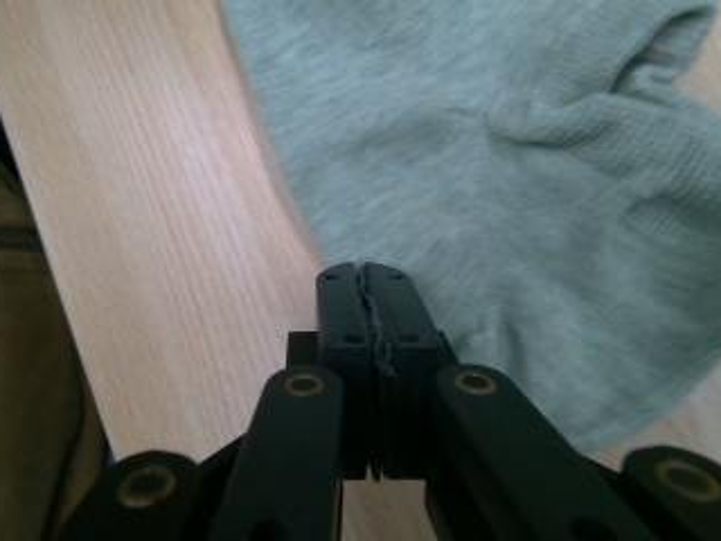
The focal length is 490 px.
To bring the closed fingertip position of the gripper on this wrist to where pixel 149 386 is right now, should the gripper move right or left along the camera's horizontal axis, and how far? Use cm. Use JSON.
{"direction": "left", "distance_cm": 5.1}

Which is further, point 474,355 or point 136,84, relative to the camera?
point 136,84

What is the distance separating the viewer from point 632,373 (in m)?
0.10

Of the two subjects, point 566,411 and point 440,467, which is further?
point 566,411

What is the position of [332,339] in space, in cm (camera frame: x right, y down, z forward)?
(-0.4, 1.0, 6.9)

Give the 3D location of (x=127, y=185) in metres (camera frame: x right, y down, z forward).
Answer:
(-0.061, -0.022, 0.123)

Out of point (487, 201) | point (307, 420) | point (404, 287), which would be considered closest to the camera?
point (307, 420)

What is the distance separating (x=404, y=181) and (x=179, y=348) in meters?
0.07

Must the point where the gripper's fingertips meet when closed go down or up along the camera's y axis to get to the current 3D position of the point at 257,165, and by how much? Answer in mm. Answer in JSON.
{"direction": "up", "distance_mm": 32}

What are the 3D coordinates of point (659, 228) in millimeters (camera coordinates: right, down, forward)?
(54, -8, 94)

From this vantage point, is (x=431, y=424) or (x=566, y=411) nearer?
(x=431, y=424)

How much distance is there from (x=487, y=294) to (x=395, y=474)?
0.138ft

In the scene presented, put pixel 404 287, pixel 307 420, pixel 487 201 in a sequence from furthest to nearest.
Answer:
pixel 487 201
pixel 404 287
pixel 307 420

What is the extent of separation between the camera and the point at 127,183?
0.403 ft

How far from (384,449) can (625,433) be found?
5.6cm

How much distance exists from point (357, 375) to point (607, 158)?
0.07 meters

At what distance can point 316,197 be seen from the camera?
0.12 m

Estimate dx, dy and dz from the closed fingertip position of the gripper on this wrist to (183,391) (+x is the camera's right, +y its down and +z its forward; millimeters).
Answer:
(-42, 23, 3)

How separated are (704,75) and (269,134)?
0.09 meters

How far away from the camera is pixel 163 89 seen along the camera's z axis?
12.4 cm

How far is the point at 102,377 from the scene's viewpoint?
0.389 feet

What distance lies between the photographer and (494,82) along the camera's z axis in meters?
0.11

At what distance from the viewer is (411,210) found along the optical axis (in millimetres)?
112

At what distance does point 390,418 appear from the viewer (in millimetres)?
69

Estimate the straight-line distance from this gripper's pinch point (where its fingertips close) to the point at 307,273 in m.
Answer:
0.01

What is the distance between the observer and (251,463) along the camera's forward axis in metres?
0.05

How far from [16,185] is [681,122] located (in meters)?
0.22
